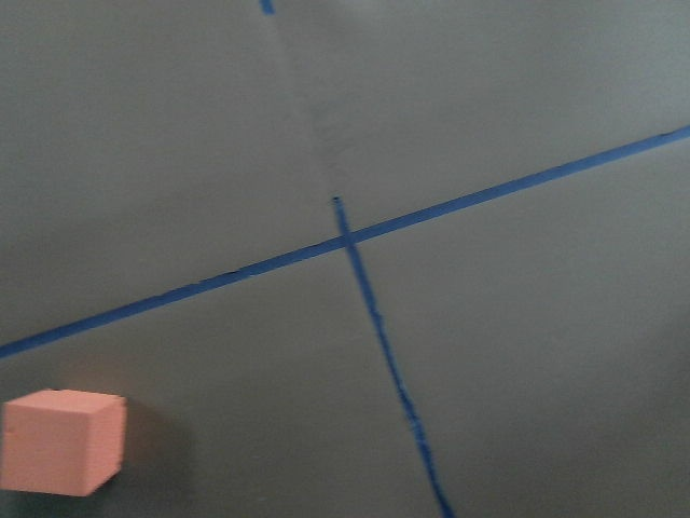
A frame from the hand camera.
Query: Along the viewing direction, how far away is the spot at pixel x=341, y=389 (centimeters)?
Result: ~42.5 centimetres
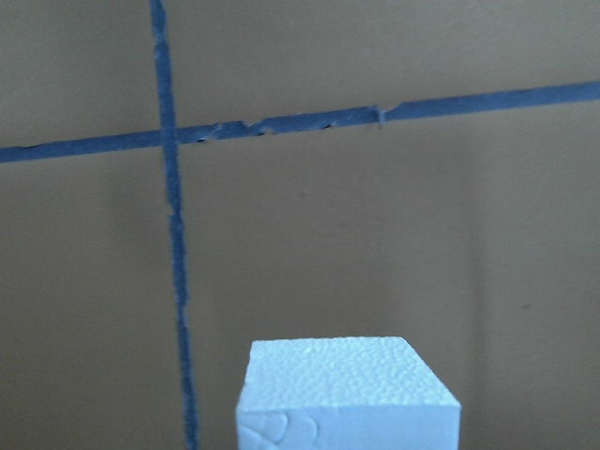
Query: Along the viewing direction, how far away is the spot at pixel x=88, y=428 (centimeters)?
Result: ~27.2 centimetres
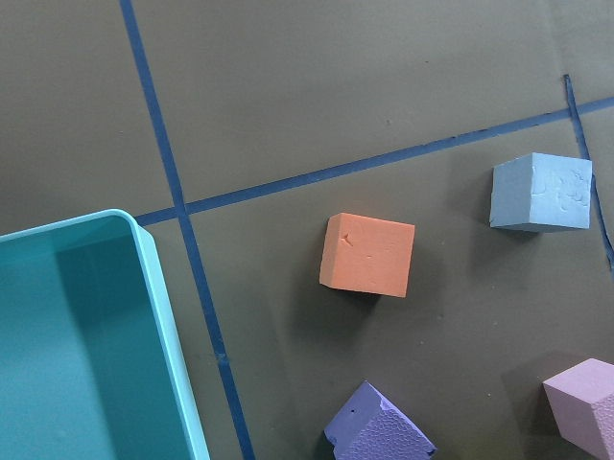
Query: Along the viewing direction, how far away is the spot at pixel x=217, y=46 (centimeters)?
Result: ~40.1 centimetres
